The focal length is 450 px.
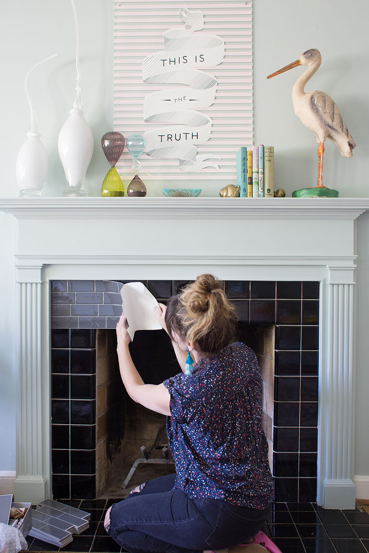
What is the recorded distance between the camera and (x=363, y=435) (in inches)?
80.3

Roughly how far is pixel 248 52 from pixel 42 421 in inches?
74.9

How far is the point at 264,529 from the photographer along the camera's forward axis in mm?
1810

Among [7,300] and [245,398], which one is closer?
[245,398]

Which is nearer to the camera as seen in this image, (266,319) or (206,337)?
(206,337)

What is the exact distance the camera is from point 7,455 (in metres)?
2.05

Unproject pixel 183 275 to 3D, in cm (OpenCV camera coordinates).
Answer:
(0, -1, 198)

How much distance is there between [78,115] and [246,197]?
0.81 m

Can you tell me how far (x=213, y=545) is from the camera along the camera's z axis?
4.95 feet

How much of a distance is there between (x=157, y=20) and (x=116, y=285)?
1.22m

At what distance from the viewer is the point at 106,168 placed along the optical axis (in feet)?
6.75

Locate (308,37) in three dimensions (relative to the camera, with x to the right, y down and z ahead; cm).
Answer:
(56, -108, 202)

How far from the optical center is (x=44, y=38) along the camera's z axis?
2026 mm

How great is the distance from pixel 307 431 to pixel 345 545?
44 cm

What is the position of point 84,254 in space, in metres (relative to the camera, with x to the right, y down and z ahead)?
(-0.44, -0.10, 1.95)

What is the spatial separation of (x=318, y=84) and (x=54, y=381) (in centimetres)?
180

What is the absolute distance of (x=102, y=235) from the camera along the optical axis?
1.94m

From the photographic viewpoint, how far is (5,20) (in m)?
2.02

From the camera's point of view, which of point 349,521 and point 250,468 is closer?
point 250,468

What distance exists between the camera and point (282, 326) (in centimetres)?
200

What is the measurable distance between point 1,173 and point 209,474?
61.2 inches
